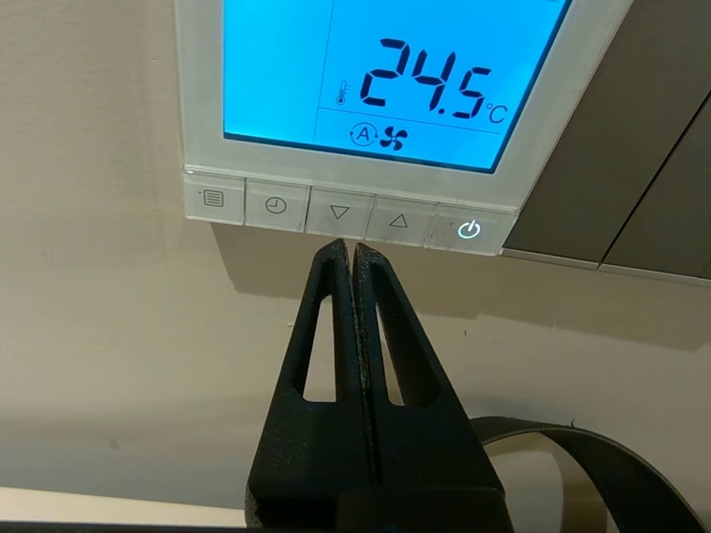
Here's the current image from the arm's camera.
the lit power key at (467, 230)–point (535, 386) distance	4.4 inches
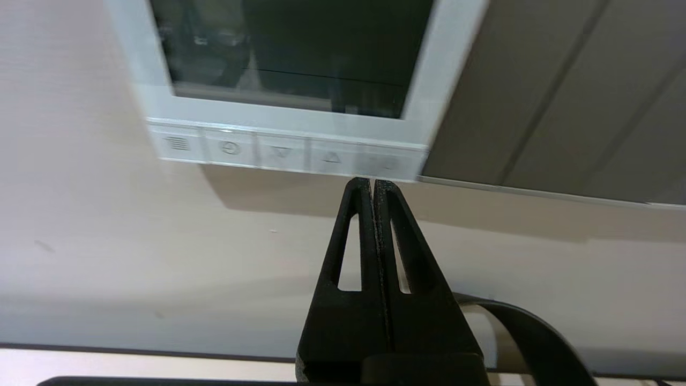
the wall control panel at (291, 70)–point (557, 183) distance	3.8 inches
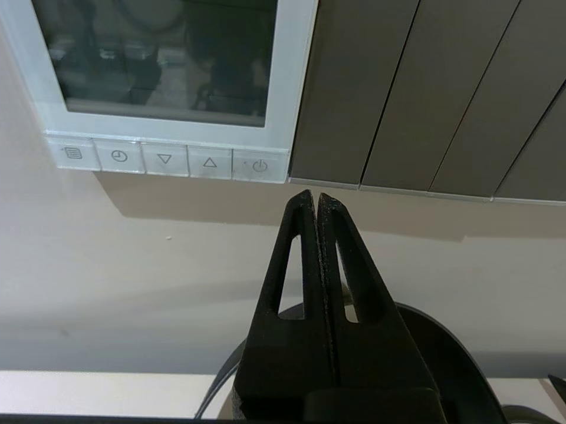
point (460, 402)–the buttons at (165, 158) distance	8.8 inches
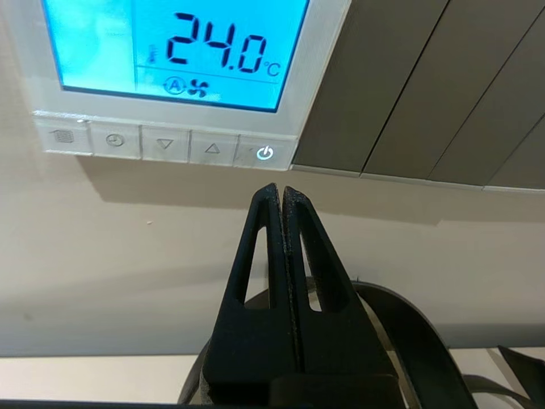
the buttons at (165, 144)–the looped strap at (414, 336) distance	8.1 inches
